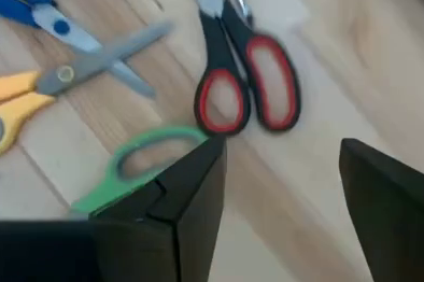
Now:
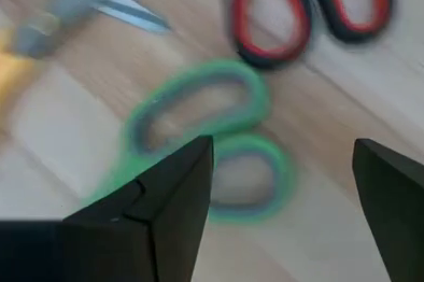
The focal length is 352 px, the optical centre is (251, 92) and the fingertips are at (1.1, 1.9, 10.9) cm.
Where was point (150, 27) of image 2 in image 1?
[140, 91]
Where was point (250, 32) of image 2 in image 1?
[209, 111]
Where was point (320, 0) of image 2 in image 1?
[256, 101]
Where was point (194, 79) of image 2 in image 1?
[167, 134]
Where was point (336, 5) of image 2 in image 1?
[265, 107]
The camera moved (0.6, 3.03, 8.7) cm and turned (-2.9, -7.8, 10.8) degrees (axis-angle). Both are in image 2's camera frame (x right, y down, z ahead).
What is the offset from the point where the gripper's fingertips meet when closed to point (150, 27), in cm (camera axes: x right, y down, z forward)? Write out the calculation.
Match in image 1: (140, 91)
Lens distortion: small
With the camera's turn undone = (140, 91) rotated by (2.9, 7.8, -10.8) degrees = (191, 89)
Shift in y = 89 - 27 = 62 px
Pixels from centre = 89 - 92 = -3 px
Depth = (focal length · move down - pixels from centre · move ahead) / shift = (352 · 3.03 - (-3) · 8.7) / 62 = (1066.56 - (-26.1)) / 62 = 1092.66 / 62 = 17.6 cm
Right of the camera = (x - centre x) · depth / focal length = (150 - 251) · 17.6 / 352 = -5.1 cm
Down from the camera = (y - centre y) · depth / focal length = (27 - 92) · 17.6 / 352 = -3.2 cm
Offset = (right, down, depth) - fingertips = (-5.1, -3.2, 17.6) - (1.1, 1.9, 10.9) = (-6.2, -5.1, 6.7) cm
Between the fingers? no
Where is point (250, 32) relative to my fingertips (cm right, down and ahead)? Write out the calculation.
Match in image 1: (209, 111)
Lens distortion: small
With the camera's turn undone = (209, 111) rotated by (2.9, 7.8, -10.8) degrees = (259, 96)
Shift in y = 96 - 32 = 64 px
Pixels from centre = 96 - 92 = 4 px
Depth = (focal length · move down - pixels from centre · move ahead) / shift = (352 · 3.03 - 4 · 8.7) / 64 = (1066.56 - 34.8) / 64 = 1031.76 / 64 = 16.1 cm
Right of the camera = (x - centre x) · depth / focal length = (250 - 251) · 16.1 / 352 = 0.0 cm
Down from the camera = (y - centre y) · depth / focal length = (32 - 92) · 16.1 / 352 = -2.7 cm
Offset = (right, down, depth) - fingertips = (0.0, -2.7, 16.1) - (1.1, 1.9, 10.9) = (-1.1, -4.6, 5.2) cm
Between the fingers? no
